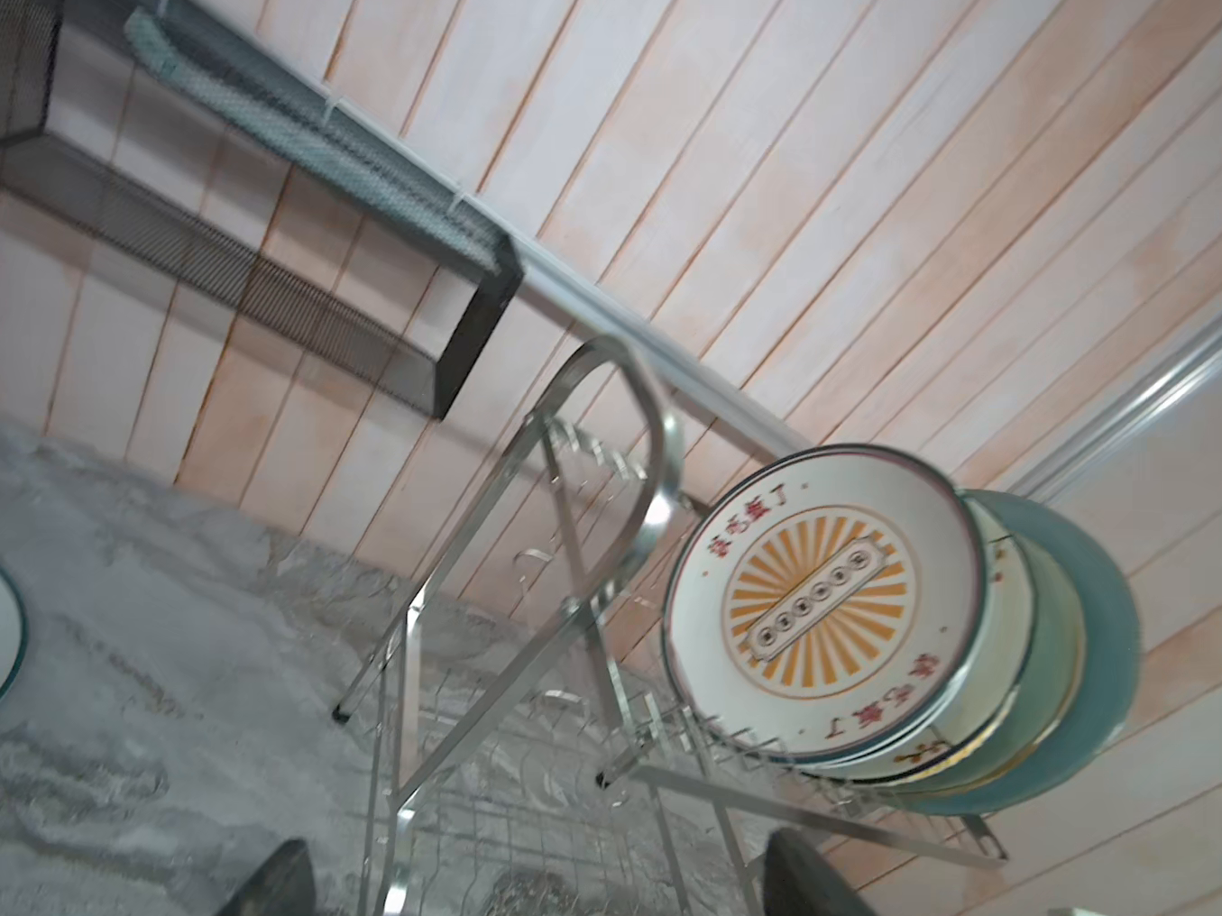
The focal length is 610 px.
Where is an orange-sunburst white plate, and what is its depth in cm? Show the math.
Pixel: (822, 601)
Edge pixels: (780, 754), (872, 446)
Apparent span = sqrt((872 - 780)**2 + (754 - 446)**2) = 321 px
Actual span ~ 18.7 cm
Distance from the camera = focal length * actual span / apparent span = 610 * 18.7 / 321 = 35.5 cm
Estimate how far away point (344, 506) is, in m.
0.70
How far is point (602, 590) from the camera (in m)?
0.27
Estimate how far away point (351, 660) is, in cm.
60.3
